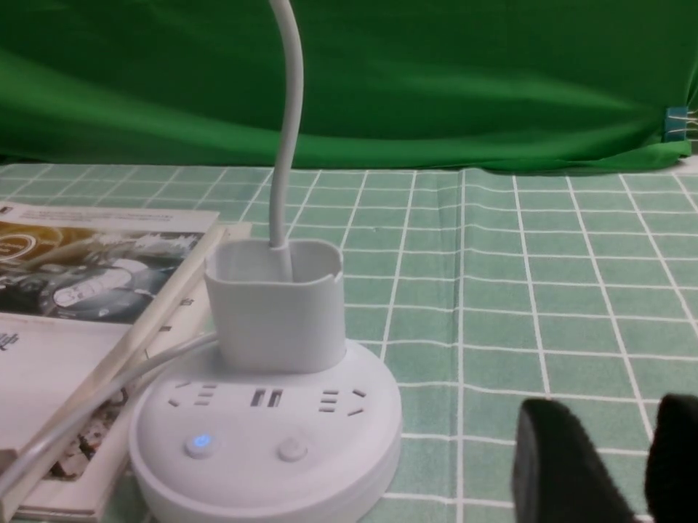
[INFO] the point at (216,270) depth (from camera): 0.344 m.
[INFO] Distance (the point at (37,202), the point at (216,270)): 0.359 m.
[INFO] the point at (391,446) z-depth: 0.311 m.
[INFO] which nearer the point at (82,183) vs the point at (286,368): The point at (286,368).
[INFO] the point at (37,202) depth: 0.623 m.
[INFO] 3D distance between the point at (286,368) and the point at (391,446): 0.072 m.
[INFO] camera depth of the point at (144,461): 0.307 m.
